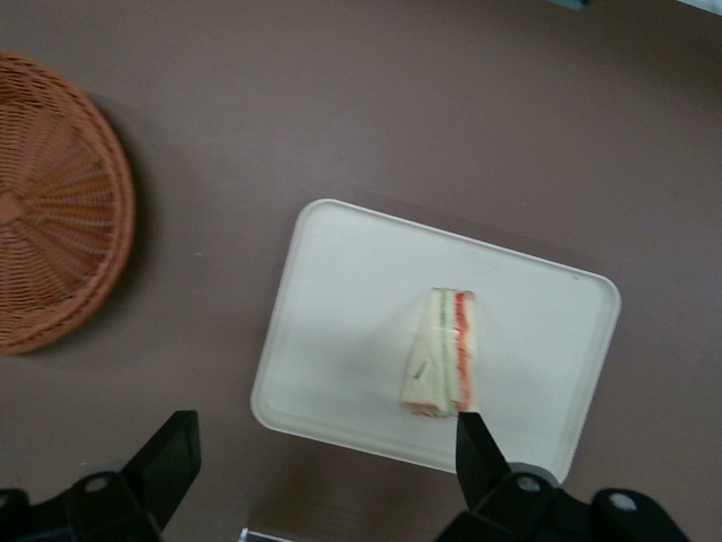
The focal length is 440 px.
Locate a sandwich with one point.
<445, 355>
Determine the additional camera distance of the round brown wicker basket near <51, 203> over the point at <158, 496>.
approximately 13.2 in
